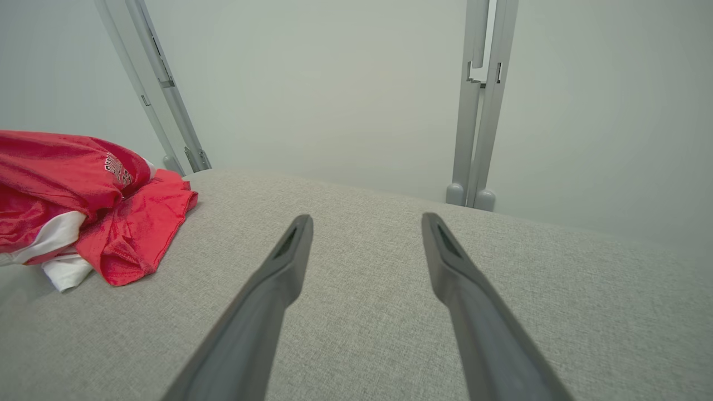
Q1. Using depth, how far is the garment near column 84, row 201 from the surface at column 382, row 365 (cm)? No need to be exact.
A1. 37 centimeters.

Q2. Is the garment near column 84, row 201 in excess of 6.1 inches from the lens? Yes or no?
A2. Yes.

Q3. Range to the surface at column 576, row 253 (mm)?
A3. 269 millimeters.

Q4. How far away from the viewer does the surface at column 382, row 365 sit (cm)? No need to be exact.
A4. 19 centimeters.

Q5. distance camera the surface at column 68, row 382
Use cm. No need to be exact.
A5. 21 centimeters.

